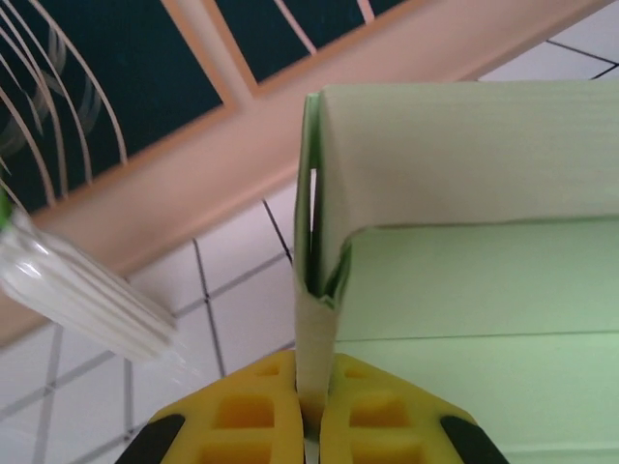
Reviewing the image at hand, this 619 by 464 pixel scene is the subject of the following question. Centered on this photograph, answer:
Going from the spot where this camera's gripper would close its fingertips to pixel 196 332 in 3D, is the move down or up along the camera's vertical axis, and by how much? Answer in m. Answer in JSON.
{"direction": "down", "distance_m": 0.065}

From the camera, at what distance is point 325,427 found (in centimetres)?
6.0

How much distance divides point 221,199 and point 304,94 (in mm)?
168

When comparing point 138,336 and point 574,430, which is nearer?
point 574,430

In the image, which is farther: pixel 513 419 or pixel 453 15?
pixel 453 15

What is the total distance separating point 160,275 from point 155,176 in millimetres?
119

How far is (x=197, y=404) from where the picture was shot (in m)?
0.067

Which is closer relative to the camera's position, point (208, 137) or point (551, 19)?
point (208, 137)

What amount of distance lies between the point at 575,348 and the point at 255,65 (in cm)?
38.7

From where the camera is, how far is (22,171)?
0.400m

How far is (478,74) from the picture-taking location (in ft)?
1.557

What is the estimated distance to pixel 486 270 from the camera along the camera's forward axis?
0.112 meters

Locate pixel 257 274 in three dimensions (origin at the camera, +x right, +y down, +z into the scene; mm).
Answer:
(-53, 42, 404)

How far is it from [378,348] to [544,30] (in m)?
0.532

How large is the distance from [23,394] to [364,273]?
1.598ft

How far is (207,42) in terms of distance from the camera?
382 mm

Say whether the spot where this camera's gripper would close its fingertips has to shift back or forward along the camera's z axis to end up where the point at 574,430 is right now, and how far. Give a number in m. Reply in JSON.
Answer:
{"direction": "forward", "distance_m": 0.020}

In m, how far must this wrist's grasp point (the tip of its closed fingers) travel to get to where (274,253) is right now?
0.321

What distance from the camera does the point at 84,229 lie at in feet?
1.518

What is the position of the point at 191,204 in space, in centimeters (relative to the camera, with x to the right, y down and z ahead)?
(-14.8, -3.8, 48.9)

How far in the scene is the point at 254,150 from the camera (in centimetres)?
47.1

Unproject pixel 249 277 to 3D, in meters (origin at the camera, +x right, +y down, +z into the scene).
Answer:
(-0.062, 0.046, 0.406)

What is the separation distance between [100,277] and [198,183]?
187mm

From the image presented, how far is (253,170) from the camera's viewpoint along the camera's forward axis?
48.8cm

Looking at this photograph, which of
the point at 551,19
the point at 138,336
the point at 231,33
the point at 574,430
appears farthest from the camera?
the point at 551,19

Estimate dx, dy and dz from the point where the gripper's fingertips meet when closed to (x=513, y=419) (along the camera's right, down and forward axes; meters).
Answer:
(0.062, 0.023, 0.024)

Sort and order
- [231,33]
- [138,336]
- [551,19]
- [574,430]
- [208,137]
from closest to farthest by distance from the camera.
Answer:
[574,430] → [138,336] → [231,33] → [208,137] → [551,19]
